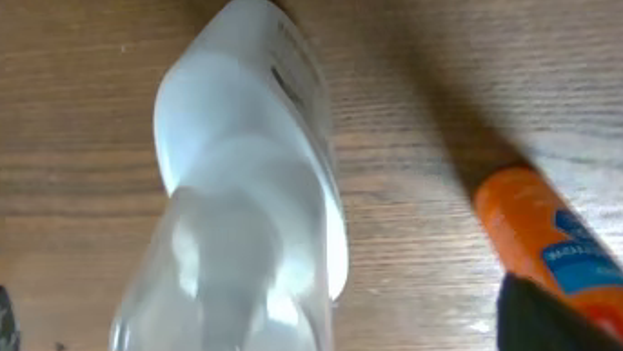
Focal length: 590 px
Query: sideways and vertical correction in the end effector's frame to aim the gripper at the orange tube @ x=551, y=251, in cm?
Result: To center the orange tube @ x=551, y=251 on the tool axis, the gripper moves 8.8 centimeters right and 3.4 centimeters down.
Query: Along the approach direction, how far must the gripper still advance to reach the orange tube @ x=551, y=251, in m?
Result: Moving straight along its axis, the tool tip reaches the level of the orange tube @ x=551, y=251 after 0.060 meters.
